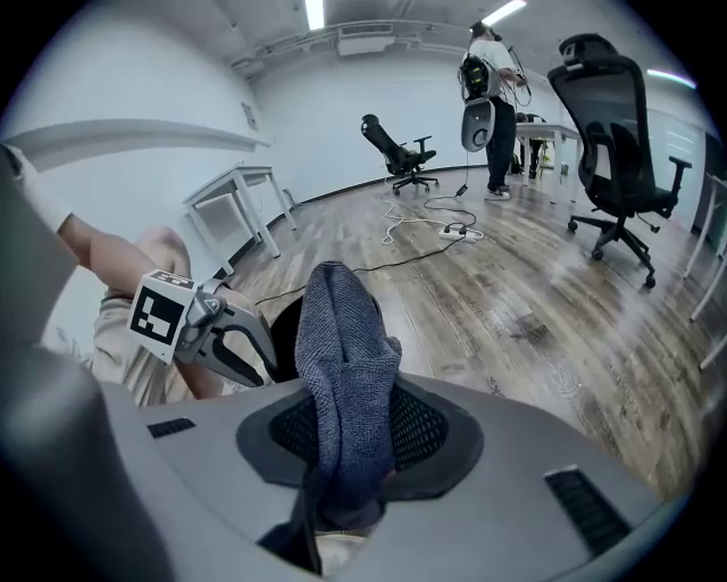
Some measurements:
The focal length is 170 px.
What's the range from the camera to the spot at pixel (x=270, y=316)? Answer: About 745 mm.
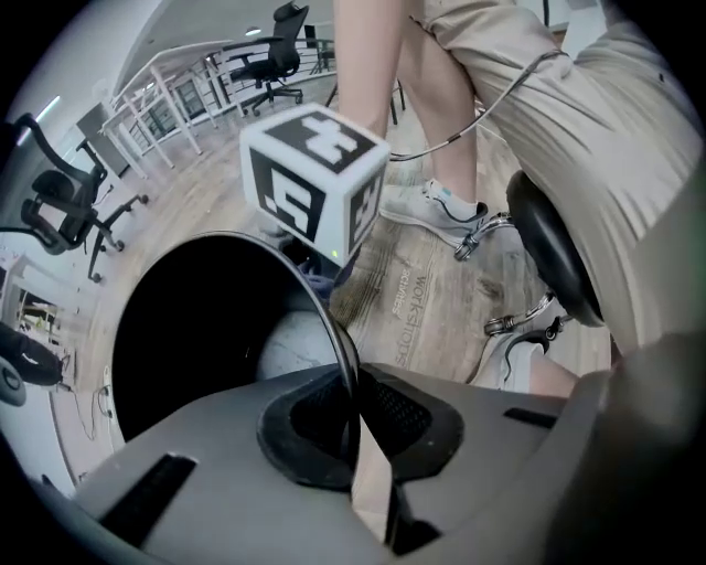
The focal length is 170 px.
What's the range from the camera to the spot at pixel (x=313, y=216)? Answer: About 90 mm.
